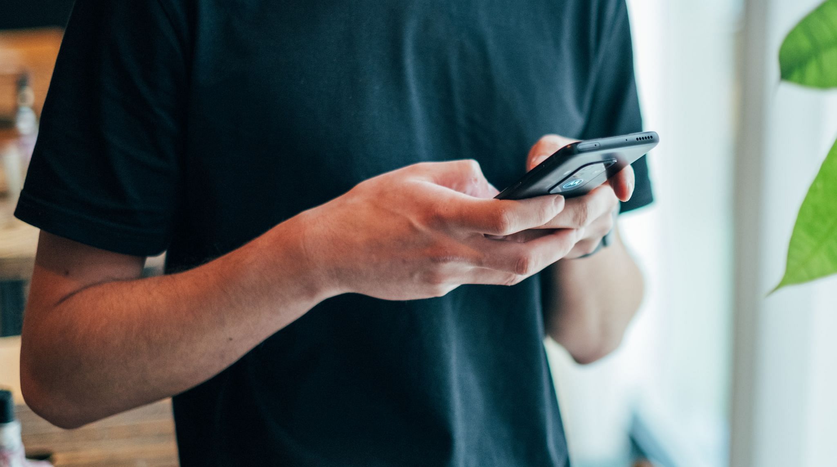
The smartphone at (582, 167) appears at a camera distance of 52.0 cm.
